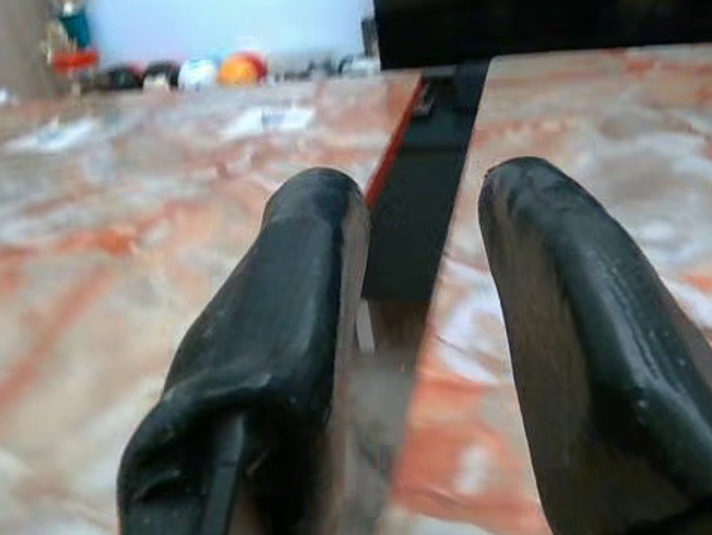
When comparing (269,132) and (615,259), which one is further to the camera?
(269,132)

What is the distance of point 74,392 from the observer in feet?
1.047

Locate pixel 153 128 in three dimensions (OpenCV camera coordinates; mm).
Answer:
(-248, -172, 765)

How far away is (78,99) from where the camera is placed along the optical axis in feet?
3.171

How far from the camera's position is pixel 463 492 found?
0.722ft

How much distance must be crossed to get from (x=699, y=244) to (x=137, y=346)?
1.063ft

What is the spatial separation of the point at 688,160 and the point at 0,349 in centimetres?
48.1

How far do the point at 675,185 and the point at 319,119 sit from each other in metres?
0.413

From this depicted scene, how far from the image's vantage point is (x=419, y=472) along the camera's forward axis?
0.232 metres

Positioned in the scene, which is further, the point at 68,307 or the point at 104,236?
the point at 104,236

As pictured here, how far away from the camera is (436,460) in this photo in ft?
0.772

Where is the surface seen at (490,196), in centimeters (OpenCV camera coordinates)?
(2.3, -1.2, 10.2)

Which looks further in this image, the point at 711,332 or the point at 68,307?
the point at 68,307

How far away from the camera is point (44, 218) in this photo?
0.534 metres

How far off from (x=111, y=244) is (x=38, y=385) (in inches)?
6.37

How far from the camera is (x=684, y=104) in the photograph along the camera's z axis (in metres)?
0.557

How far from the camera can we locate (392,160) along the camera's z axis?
58.8 centimetres

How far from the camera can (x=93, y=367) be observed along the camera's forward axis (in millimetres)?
336

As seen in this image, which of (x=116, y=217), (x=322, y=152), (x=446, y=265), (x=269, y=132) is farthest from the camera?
(x=269, y=132)

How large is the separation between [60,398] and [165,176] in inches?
12.52

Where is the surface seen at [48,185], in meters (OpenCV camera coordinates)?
(-0.299, -0.081, 0.616)

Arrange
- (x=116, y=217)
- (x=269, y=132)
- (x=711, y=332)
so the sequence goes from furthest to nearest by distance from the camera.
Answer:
(x=269, y=132) → (x=116, y=217) → (x=711, y=332)

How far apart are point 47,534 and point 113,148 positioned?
0.539 meters
